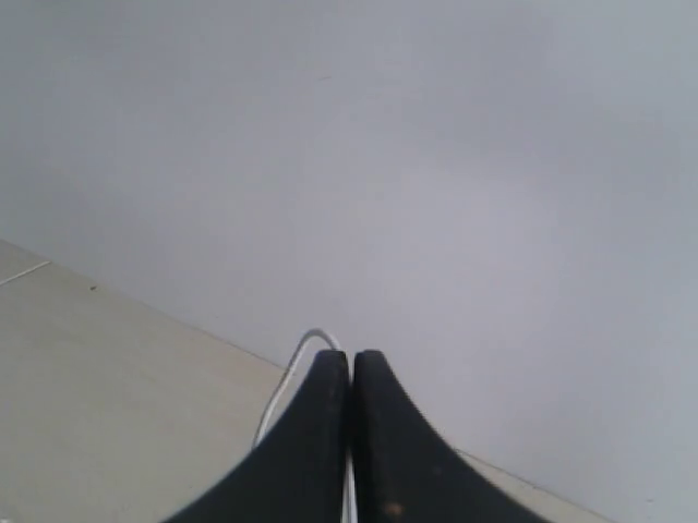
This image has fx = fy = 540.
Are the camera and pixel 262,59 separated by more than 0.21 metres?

yes

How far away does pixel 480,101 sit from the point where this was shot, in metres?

0.397 metres

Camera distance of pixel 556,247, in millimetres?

419 millimetres

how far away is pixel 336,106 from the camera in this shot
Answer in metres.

0.458 metres

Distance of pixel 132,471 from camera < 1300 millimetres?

yes

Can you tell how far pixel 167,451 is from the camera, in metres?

0.553 metres

